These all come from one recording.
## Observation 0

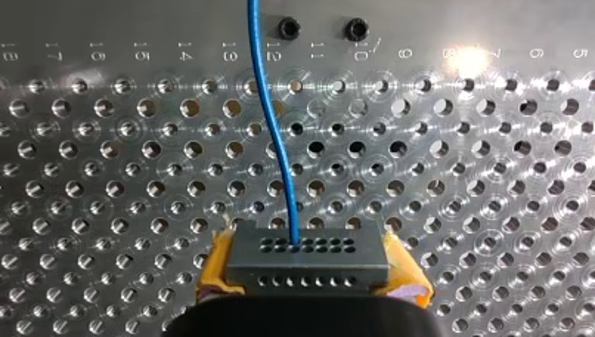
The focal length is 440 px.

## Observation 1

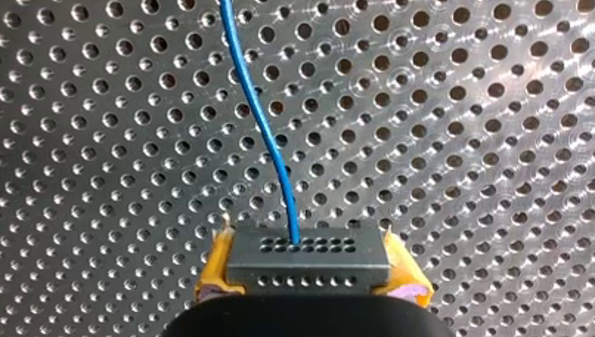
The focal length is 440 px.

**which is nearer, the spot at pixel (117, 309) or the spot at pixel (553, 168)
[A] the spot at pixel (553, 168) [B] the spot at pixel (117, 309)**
[A]

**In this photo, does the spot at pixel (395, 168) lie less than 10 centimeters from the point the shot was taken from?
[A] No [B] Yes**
[A]

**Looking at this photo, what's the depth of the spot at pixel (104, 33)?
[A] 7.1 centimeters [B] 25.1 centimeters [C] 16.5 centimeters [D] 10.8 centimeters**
[B]

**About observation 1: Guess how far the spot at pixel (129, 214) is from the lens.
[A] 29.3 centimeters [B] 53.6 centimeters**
[A]

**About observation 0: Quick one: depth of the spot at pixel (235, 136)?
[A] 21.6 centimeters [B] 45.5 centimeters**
[A]

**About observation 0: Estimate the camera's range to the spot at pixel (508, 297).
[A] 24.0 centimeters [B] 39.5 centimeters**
[A]

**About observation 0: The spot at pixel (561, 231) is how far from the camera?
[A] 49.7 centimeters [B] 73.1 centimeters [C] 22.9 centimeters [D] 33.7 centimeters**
[C]

